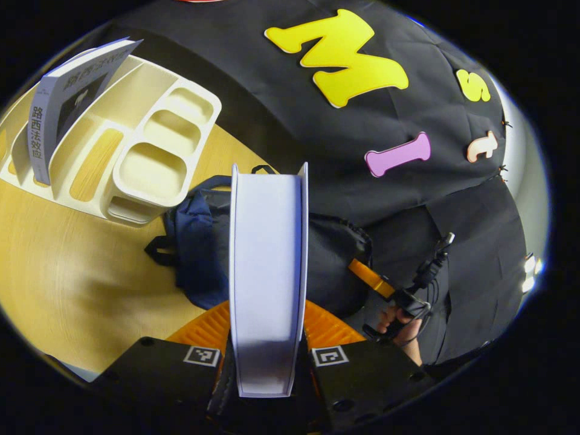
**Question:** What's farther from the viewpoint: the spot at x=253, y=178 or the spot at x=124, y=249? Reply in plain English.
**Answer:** My answer is the spot at x=124, y=249.

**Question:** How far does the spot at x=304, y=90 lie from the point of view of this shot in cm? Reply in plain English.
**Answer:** The spot at x=304, y=90 sits about 43.7 centimetres away.

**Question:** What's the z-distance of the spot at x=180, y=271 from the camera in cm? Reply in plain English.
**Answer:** Close to 28.8 centimetres.

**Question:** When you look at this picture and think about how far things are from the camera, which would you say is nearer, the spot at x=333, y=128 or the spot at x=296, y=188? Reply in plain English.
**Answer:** Closer: the spot at x=296, y=188

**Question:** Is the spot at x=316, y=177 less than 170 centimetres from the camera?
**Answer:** yes

